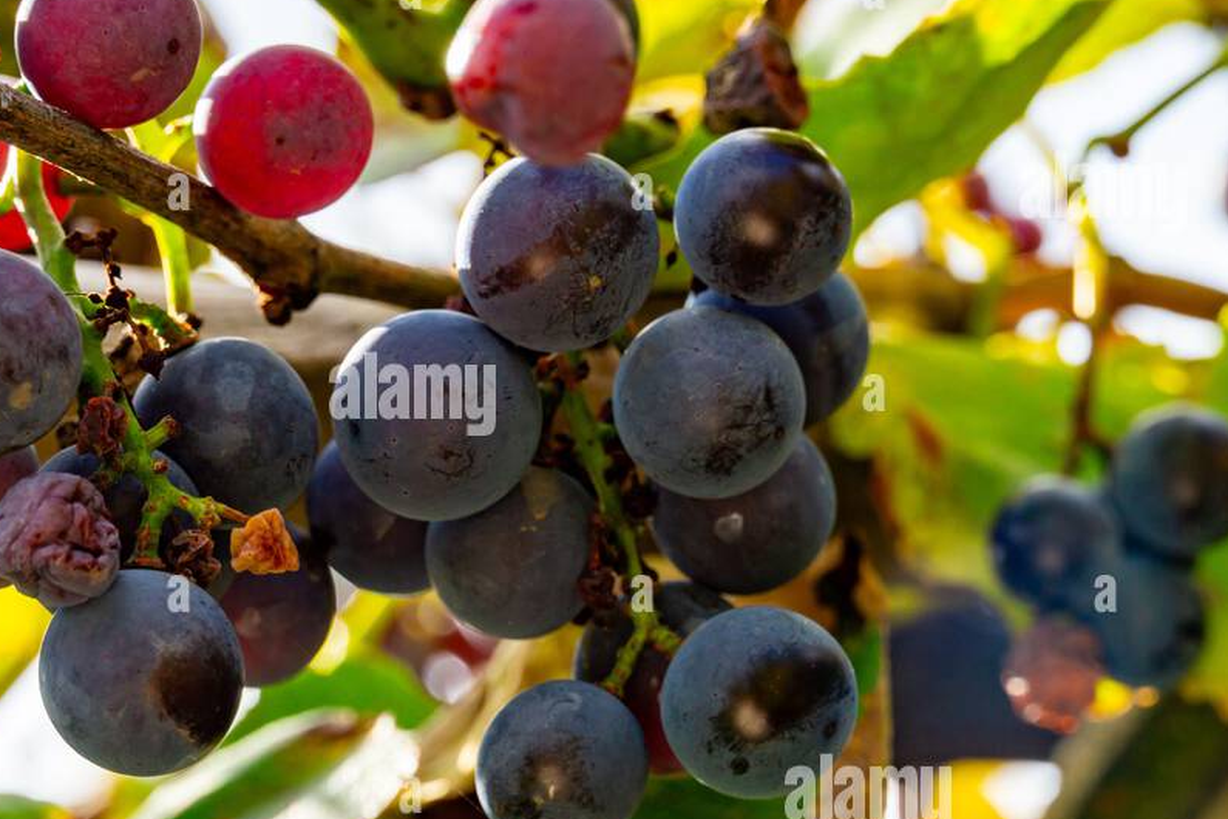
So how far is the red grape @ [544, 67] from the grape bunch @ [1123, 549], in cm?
14.0 centimeters
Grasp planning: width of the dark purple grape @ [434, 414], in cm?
1.7 centimeters
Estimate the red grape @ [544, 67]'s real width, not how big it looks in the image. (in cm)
1.4 centimeters
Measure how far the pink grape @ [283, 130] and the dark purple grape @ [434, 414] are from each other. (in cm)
2.6 centimeters
